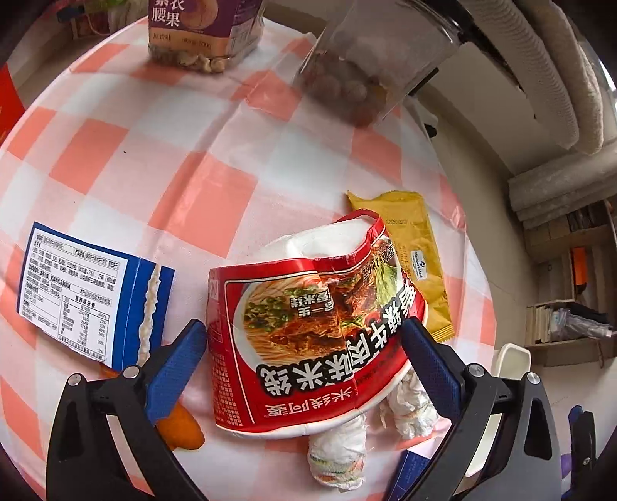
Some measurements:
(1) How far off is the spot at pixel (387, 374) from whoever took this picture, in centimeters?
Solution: Maybe 9.8 cm.
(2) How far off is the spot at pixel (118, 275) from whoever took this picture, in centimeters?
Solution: Maybe 8.5 cm.
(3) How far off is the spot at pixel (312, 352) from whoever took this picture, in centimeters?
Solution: Maybe 8.5 cm.
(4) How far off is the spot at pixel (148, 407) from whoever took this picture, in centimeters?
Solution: Maybe 5.2 cm.
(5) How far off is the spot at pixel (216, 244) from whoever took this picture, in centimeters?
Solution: Maybe 12.9 cm.
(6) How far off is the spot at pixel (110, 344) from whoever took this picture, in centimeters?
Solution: Maybe 7.7 cm.
